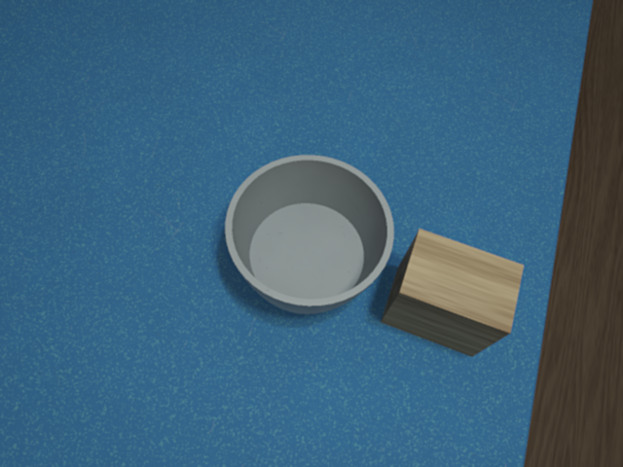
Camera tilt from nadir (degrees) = 26
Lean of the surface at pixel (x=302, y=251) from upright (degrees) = 90
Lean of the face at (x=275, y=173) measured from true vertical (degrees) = 7
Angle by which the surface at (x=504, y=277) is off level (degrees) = 0
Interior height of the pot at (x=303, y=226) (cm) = 5
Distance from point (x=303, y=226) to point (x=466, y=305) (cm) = 15
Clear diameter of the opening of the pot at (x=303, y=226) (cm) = 11
